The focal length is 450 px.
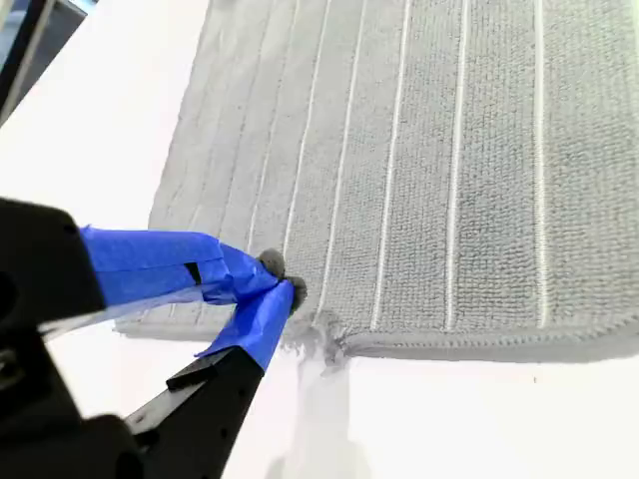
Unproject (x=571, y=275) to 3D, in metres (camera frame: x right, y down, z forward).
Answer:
(0.062, 0.009, 0.113)

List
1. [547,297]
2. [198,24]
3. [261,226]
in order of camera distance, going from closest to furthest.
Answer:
1. [547,297]
2. [261,226]
3. [198,24]

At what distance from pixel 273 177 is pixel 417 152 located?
80 mm

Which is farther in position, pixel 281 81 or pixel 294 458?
pixel 281 81

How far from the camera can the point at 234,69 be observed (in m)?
0.289

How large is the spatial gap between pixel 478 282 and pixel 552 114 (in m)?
0.054

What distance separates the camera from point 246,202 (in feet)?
0.737

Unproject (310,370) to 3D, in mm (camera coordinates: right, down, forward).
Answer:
(-5, 47, 161)

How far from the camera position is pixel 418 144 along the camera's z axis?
0.162 metres

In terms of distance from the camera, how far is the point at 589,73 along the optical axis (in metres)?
0.129

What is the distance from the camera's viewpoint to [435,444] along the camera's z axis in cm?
12.3

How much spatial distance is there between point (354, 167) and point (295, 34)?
0.115 m

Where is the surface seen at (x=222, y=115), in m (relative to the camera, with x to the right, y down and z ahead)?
(-0.062, -0.076, 0.278)

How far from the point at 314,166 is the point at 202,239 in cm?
10.4

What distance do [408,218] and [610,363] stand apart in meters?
0.071

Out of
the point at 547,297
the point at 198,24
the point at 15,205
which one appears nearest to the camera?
the point at 15,205

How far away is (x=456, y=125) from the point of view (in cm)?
15.4

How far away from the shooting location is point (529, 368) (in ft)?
0.375

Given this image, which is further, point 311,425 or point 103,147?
point 103,147

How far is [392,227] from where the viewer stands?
0.156 m

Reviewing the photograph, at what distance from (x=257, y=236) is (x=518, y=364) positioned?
0.416 ft

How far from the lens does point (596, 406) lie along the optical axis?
0.103m
